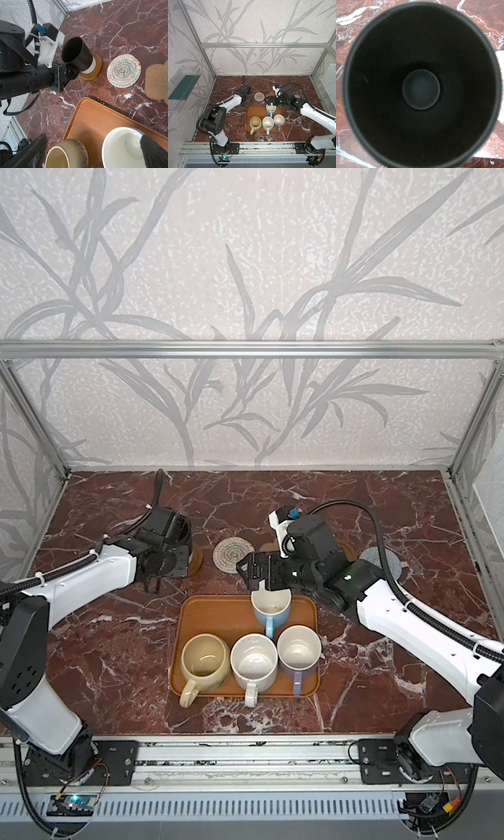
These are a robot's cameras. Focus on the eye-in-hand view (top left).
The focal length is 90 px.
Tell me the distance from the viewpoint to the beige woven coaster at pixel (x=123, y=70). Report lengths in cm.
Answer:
Roughly 29.8 centimetres from the viewpoint.
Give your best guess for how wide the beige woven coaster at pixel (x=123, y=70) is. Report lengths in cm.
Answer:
Probably around 10.5 centimetres.
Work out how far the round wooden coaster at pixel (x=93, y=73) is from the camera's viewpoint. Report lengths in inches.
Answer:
Close to 13.9 inches.
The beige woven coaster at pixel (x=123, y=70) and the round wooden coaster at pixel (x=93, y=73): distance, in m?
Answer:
~0.110 metres
